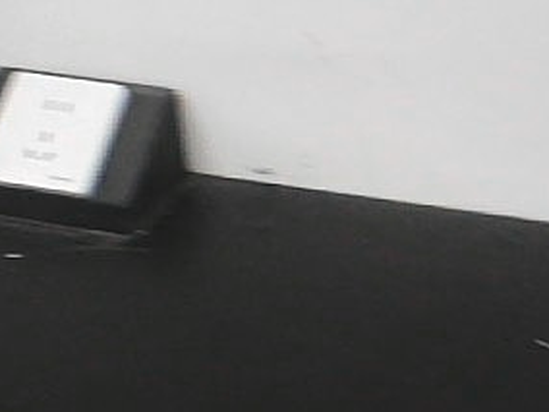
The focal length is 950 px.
Q1. How far away from the viewer does the surface at (290, 180) sit?
A1. 69.3 centimetres

Q2. what's the real distance the surface at (290, 180) to the surface at (466, 209)
A2. 13.0 centimetres

Q3. How far back from the lens is the surface at (138, 327)?
A3. 56.9 centimetres

Q4. please estimate depth for the surface at (538, 173)
A4. 62.0 centimetres

